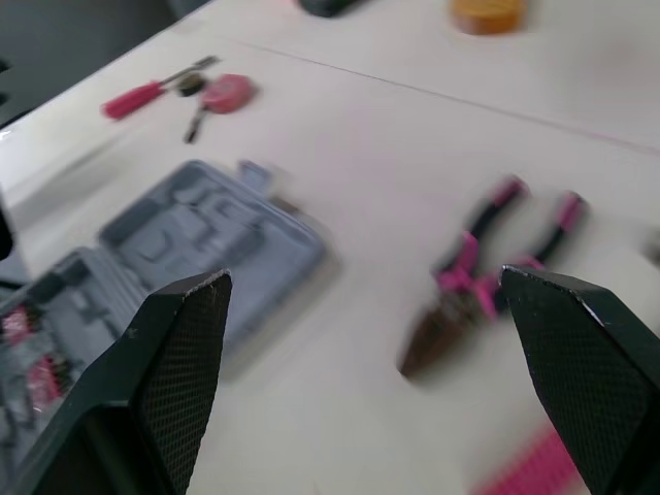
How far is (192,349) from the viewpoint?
7.4cm

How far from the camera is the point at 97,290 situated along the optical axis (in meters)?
0.335

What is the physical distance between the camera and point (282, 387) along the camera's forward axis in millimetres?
239

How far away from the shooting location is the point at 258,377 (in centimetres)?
24.7

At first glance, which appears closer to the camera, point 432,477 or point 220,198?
point 432,477

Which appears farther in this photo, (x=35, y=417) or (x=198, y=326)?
(x=35, y=417)

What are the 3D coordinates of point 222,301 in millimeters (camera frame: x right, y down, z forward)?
(-26, 13, 97)

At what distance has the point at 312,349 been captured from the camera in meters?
0.249

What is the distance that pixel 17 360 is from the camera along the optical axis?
0.305m

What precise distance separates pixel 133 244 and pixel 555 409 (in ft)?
1.189

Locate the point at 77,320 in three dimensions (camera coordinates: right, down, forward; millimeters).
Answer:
(-205, 59, 321)

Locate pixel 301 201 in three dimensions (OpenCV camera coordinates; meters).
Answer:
(-0.025, -0.038, 0.340)

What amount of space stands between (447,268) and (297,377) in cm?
11.1

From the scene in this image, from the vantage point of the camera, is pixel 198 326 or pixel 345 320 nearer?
pixel 198 326

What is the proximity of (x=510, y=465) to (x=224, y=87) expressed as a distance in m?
0.477

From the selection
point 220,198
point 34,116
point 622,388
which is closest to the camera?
point 622,388

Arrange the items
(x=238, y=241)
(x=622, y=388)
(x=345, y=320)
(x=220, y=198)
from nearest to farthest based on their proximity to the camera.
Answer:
(x=622, y=388) < (x=345, y=320) < (x=238, y=241) < (x=220, y=198)

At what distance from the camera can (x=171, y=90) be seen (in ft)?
1.896

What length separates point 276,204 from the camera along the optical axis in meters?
0.346

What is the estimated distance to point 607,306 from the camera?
71mm

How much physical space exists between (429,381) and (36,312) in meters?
0.332

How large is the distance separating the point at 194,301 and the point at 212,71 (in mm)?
586

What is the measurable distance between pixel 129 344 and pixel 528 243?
24.1 centimetres
